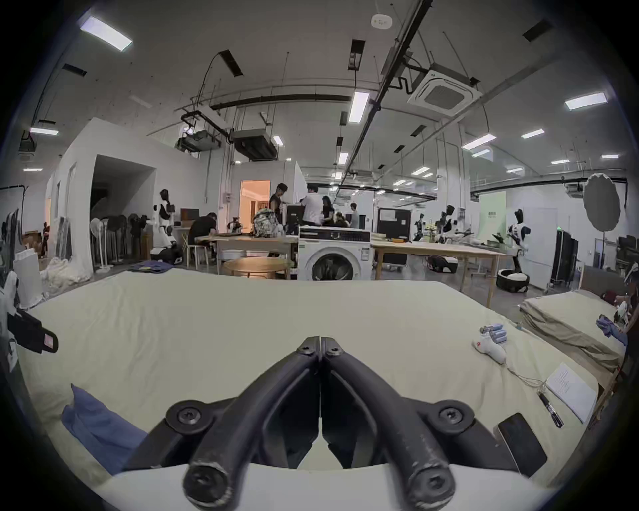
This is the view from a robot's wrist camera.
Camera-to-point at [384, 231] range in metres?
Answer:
3.52 m
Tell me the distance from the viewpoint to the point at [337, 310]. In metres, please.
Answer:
0.68 m
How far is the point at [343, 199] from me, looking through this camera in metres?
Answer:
8.29 m
